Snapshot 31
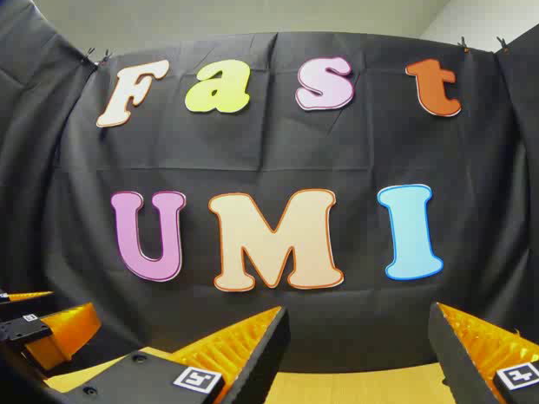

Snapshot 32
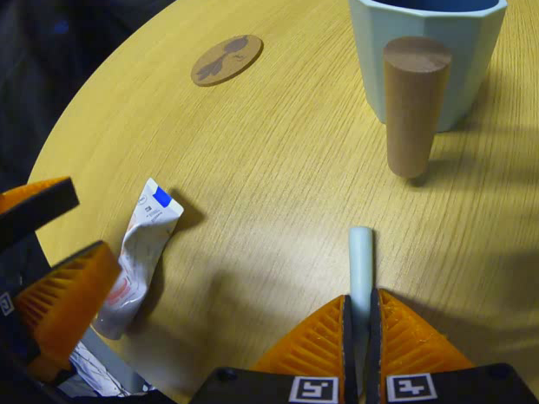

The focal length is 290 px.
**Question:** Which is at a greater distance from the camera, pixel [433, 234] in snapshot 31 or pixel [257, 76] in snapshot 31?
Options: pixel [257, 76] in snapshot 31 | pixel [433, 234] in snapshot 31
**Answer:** pixel [257, 76] in snapshot 31

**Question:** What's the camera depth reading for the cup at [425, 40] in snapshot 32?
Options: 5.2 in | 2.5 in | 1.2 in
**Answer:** 2.5 in

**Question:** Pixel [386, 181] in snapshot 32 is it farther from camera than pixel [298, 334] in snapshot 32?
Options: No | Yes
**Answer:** Yes

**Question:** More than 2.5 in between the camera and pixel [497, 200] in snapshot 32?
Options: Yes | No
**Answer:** Yes

